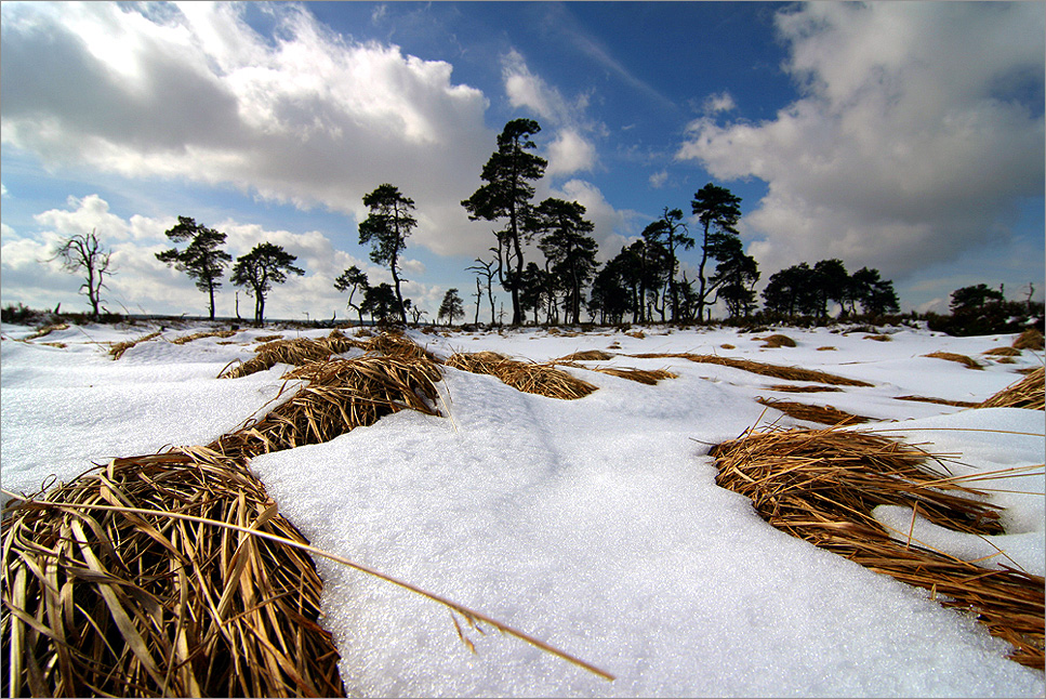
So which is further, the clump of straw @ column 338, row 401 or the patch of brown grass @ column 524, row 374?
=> the patch of brown grass
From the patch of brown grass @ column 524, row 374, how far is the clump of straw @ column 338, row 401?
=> about 101.3 cm
